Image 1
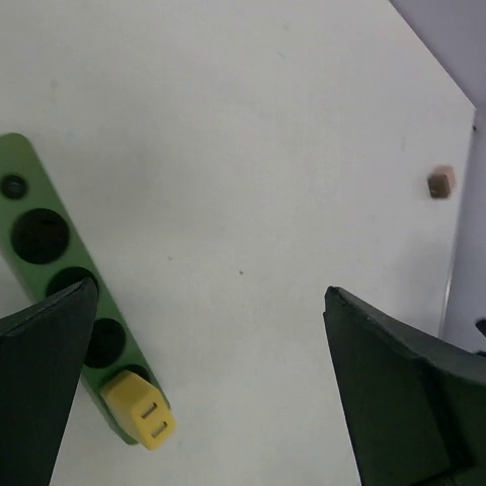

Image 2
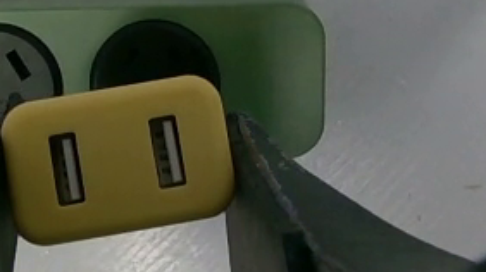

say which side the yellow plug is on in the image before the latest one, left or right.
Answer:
left
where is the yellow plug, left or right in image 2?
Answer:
left
